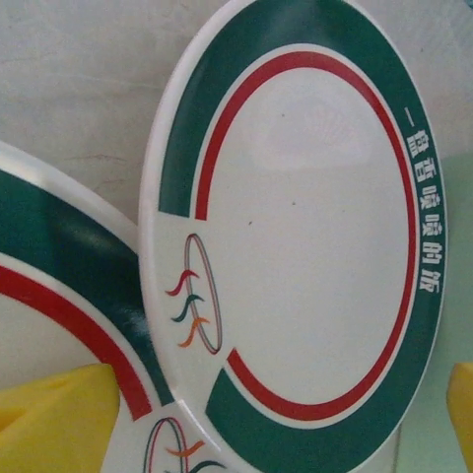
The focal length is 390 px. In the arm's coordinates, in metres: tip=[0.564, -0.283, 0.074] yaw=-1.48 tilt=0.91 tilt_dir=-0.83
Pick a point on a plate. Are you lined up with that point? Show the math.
Plate: at (292, 248)
Spot straight below the gripper: (190, 354)
Gap right in the image ≈ 0.046 m
Gap up in the image ≈ 0.033 m
Image right, in the arm's axes = (cos(yaw), sin(yaw)) = (cos(-1.48), sin(-1.48)) = (0.091, -0.996)
Image up, in the arm's axes = (-sin(yaw), cos(yaw)) = (0.996, 0.091)
Move = gap right · image right + gap up · image up = 0.046 · (0.091, -0.996) + 0.033 · (0.996, 0.091) = (0.037, -0.043) m
Goal = tip + move = (0.564, -0.283) + (0.037, -0.043) = (0.601, -0.326) m
Distance to move = √(0.037² + (-0.043)²) = 0.057 m
Lined up (within 0.02 m)? 0.057 ≥ 0.02, so no
